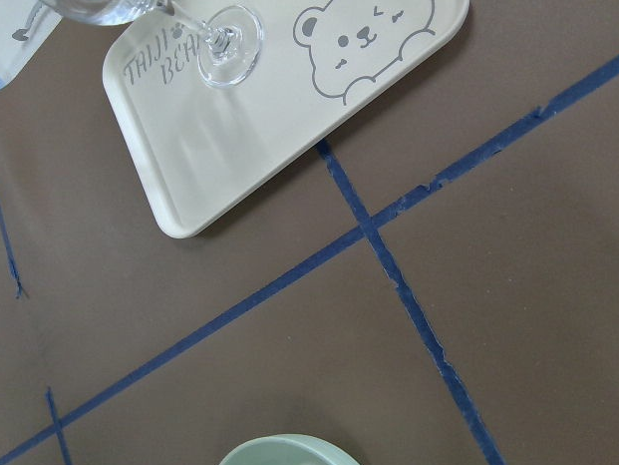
Prompt: With the surface at x=569, y=118 as zero, what's the depth of the surface at x=185, y=328? Answer in a sentence.
Response: Depth difference is 5.2 in.

Prompt: Do you think the surface at x=24, y=293 or the surface at x=150, y=172 is closer to the camera? Tell me briefly.
Response: Closer: the surface at x=150, y=172

Prompt: Which of the surface at x=114, y=89 and the surface at x=422, y=300 is at the greater distance from the camera? Answer in a sentence.
Response: The more distant is the surface at x=114, y=89.

